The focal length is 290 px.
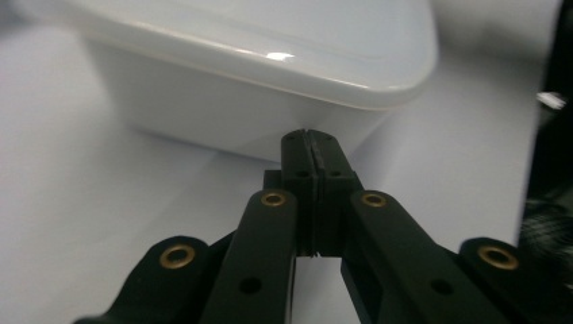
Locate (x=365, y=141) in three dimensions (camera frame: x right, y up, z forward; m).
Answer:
(0.043, 0.012, 0.159)

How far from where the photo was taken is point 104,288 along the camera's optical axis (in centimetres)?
10.0

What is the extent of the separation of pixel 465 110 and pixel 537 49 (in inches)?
5.56

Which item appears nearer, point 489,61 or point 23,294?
point 23,294

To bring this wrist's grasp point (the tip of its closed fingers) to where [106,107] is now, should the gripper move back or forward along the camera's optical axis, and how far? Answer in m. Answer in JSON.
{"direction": "forward", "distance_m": 0.020}

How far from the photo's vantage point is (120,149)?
0.124m

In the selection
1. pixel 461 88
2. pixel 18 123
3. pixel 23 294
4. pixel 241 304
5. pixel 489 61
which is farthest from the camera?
pixel 489 61

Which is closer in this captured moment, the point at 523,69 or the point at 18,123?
the point at 18,123

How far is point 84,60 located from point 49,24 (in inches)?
1.12

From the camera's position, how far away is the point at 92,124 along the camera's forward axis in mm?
126

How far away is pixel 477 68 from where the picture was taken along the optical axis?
0.731 ft

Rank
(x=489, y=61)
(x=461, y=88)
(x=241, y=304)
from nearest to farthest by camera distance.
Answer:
(x=241, y=304)
(x=461, y=88)
(x=489, y=61)

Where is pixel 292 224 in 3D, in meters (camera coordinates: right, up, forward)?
(0.001, -0.014, 0.067)

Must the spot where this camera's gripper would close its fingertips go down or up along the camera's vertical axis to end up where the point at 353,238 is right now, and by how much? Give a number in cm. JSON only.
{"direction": "down", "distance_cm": 1.8}

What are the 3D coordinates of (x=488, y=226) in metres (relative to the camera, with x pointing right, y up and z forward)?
(0.105, -0.033, 0.152)

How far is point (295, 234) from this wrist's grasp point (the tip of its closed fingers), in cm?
4.8

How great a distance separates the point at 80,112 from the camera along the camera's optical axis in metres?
0.128

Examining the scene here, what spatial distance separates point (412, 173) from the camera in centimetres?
15.6

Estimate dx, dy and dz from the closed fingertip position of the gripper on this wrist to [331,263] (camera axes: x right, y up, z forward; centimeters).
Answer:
(0.8, -3.8, 0.5)

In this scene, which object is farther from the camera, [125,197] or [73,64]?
[73,64]

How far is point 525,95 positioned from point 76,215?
0.957 ft

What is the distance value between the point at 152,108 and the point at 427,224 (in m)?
0.135

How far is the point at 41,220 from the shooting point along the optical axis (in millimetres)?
105

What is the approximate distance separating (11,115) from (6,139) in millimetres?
12

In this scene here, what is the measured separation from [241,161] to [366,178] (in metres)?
0.063

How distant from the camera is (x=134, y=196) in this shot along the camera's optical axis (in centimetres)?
11.7

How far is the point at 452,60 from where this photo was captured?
219 mm
